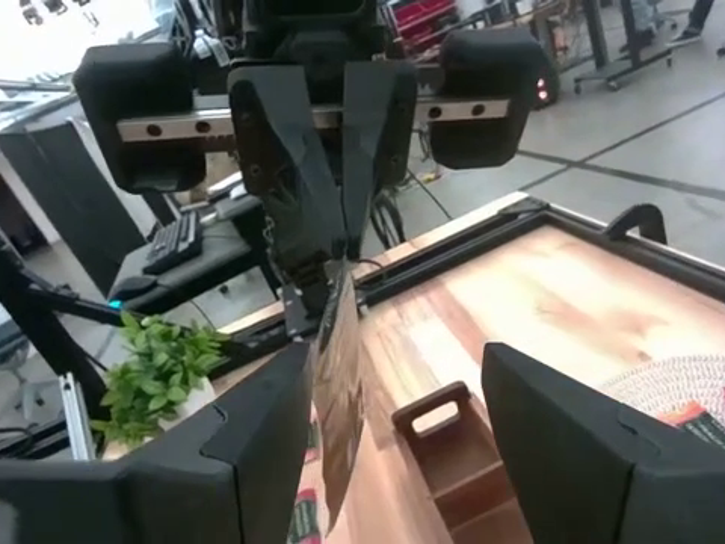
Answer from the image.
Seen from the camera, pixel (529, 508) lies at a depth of 9 cm.
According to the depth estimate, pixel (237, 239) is 115 cm from the camera.
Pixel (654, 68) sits 432 cm from the camera.
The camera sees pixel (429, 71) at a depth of 21 cm.
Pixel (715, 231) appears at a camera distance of 204 cm.
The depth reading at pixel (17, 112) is 416 cm.
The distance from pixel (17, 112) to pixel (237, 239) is 425 cm.
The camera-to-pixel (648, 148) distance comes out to 300 cm.
